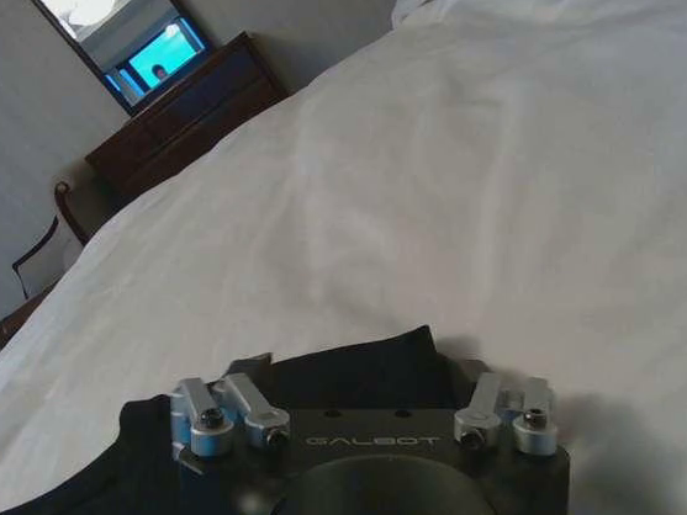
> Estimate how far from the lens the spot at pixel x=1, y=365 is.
67.5 cm
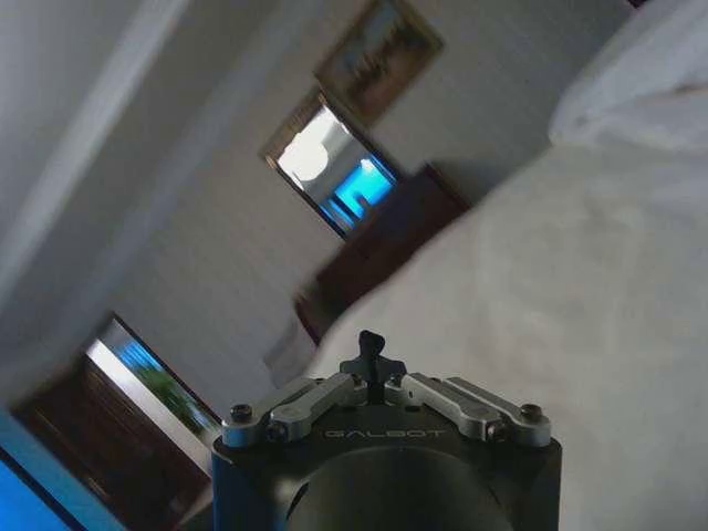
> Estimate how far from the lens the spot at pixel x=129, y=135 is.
298.2 cm
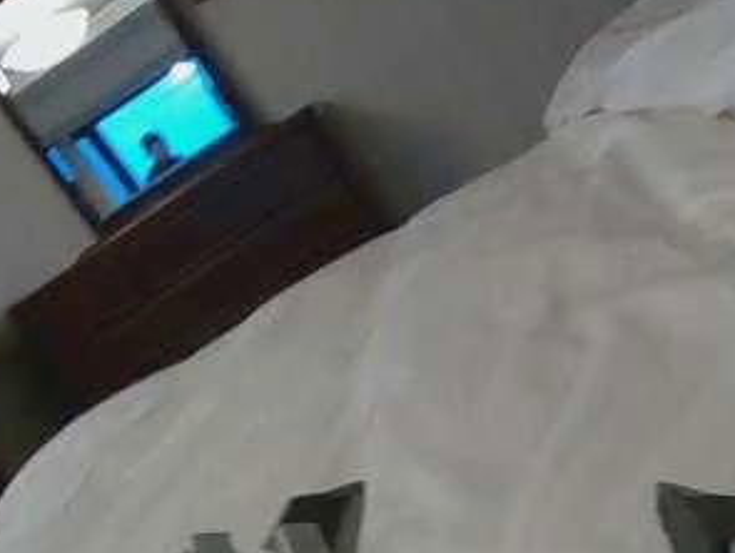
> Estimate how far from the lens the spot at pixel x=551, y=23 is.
340.9 cm
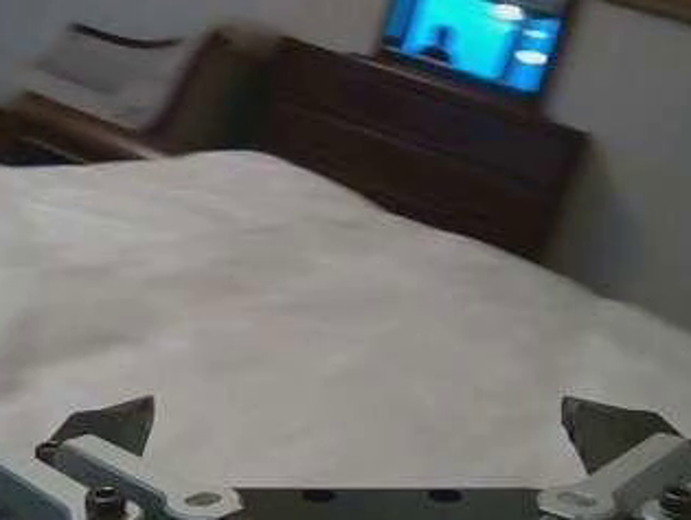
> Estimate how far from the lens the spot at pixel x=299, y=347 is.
68.8 cm
